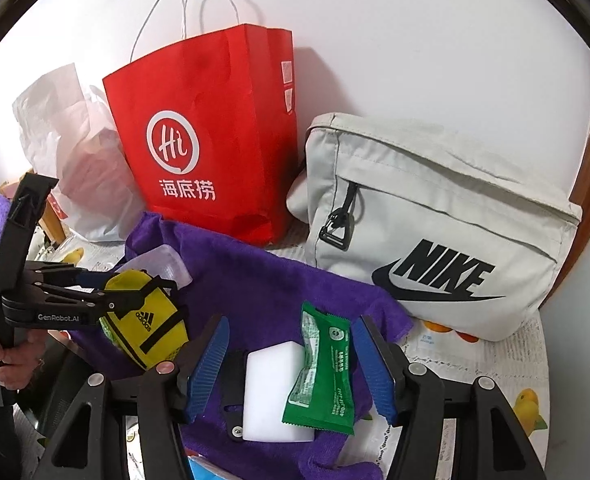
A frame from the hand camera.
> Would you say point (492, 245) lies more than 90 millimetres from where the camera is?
Yes
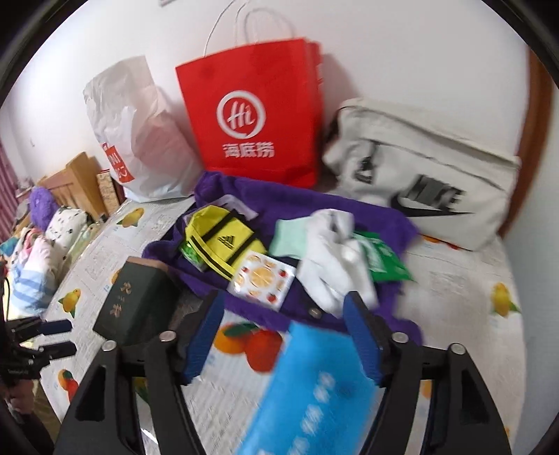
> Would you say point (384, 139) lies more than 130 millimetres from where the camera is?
Yes
